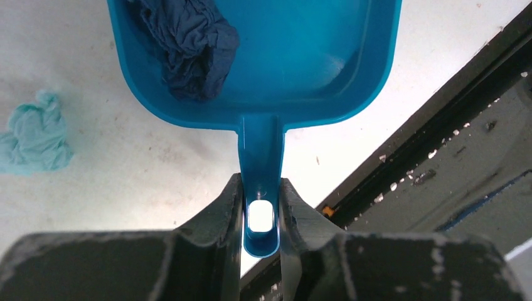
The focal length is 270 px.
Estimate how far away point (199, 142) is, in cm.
17.7
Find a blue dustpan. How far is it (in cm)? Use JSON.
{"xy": [311, 67], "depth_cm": 13.7}
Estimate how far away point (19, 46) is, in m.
0.152
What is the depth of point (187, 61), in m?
0.122
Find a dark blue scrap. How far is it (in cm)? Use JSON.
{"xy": [192, 32], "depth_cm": 11.1}
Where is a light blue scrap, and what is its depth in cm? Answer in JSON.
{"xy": [36, 152], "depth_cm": 15.1}
